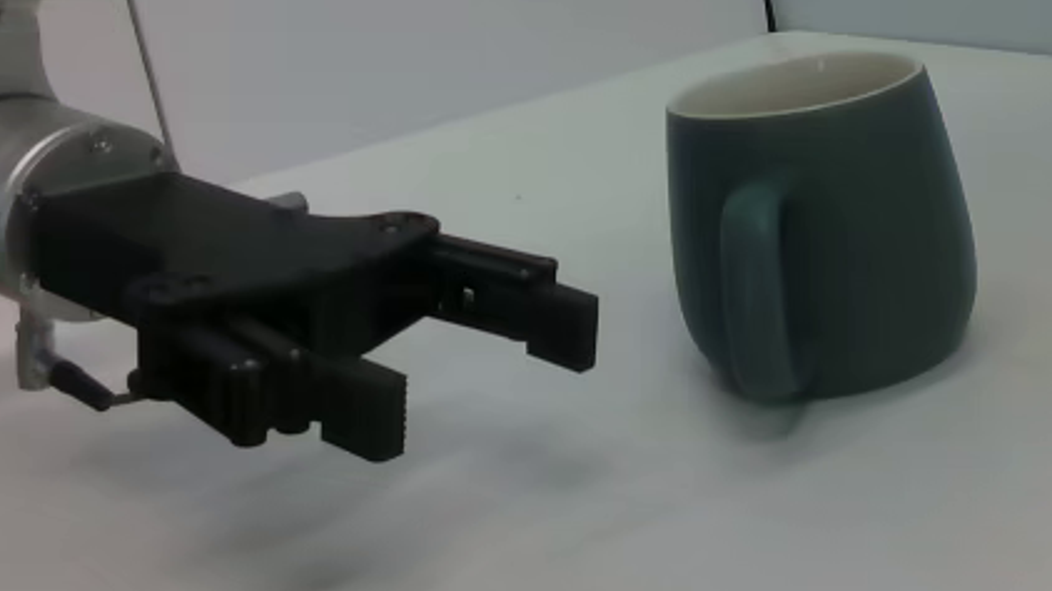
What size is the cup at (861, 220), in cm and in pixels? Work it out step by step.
Real size ≈ 9.1 cm
Endpoints: (674, 251), (964, 203)
Apparent size = √((964 − 674)² + (251 − 203)²) = 294 px
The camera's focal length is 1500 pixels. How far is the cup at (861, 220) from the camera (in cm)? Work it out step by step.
Distance from the camera = focal length × real size / apparent size = 1500 × 9.1 / 294 = 46.4 cm
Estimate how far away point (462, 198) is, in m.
0.75
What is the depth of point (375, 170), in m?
0.84
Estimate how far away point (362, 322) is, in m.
0.39
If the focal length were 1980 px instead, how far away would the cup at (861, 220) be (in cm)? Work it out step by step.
Distance from the camera = focal length × real size / apparent size = 1980 × 9.1 / 294 = 61.3 cm
